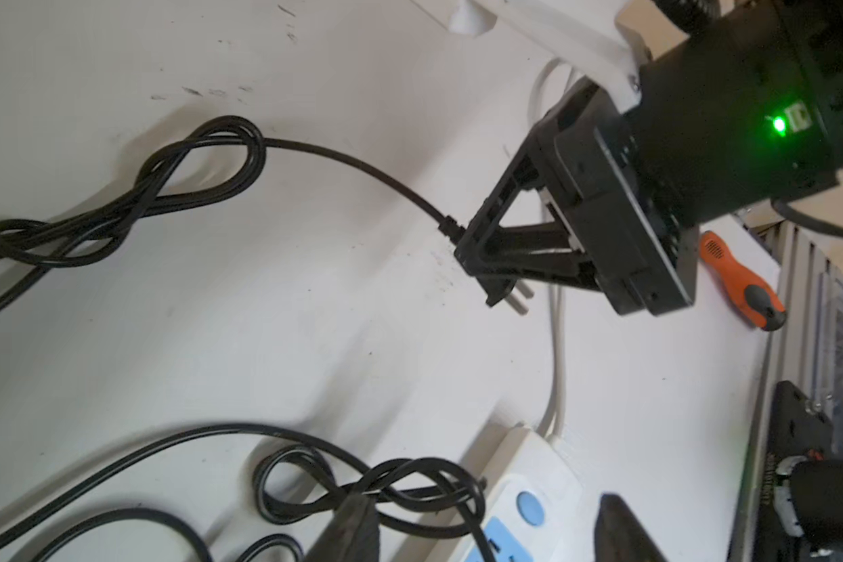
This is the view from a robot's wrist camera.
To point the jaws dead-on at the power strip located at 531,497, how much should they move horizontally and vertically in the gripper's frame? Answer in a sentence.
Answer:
Move the gripper 2.6 cm to the right and 14.3 cm down.
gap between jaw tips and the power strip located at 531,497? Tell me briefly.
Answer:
18.4 cm, roughly.
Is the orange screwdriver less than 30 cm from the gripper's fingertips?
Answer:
nope
